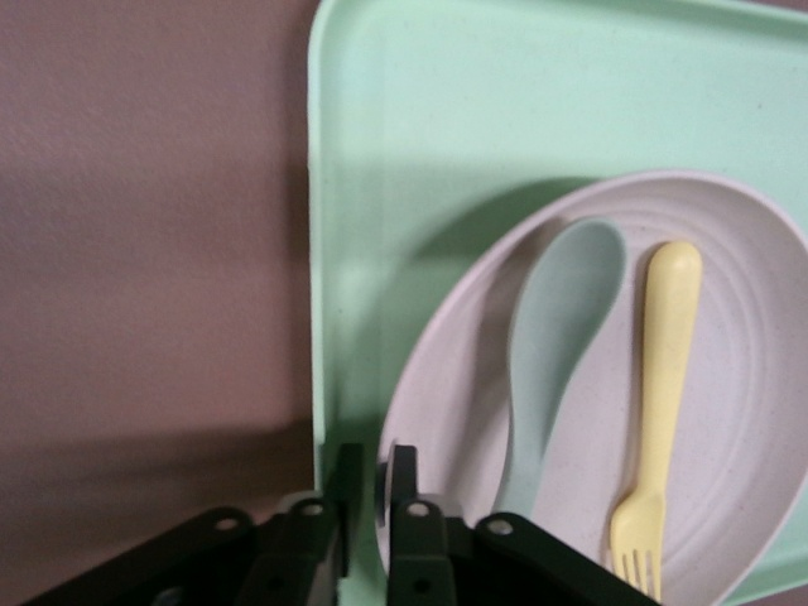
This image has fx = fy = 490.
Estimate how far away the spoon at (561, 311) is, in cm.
16.1
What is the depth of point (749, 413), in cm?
21.2
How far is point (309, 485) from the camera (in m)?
0.170
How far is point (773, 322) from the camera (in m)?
0.199
